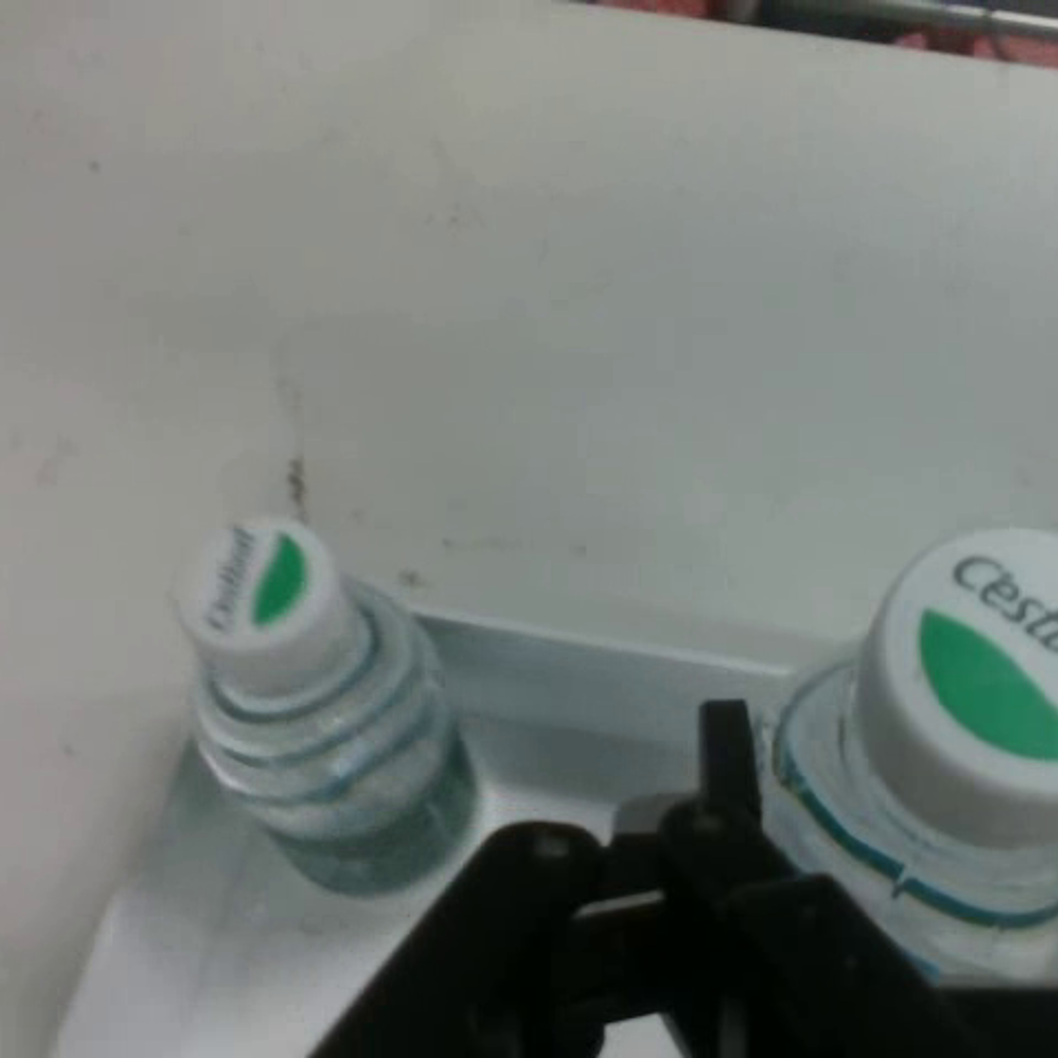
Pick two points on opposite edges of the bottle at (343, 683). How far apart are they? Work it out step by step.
Real span ≈ 5.8 cm
Edge pixels: (227, 791), (413, 620)
Span in pixels = sqrt((413 - 227)^2 + (791 - 620)^2) = 253 px
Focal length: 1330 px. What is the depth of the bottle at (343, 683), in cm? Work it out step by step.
Depth = focal length * real span / span in pixels = 1330 * 5.8 / 253 = 30.5 cm
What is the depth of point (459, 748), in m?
0.37
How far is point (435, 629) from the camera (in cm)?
40.1
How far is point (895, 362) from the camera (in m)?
0.54
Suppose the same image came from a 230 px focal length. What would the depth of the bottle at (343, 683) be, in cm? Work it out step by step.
Depth = focal length * real span / span in pixels = 230 * 5.8 / 253 = 5.3 cm
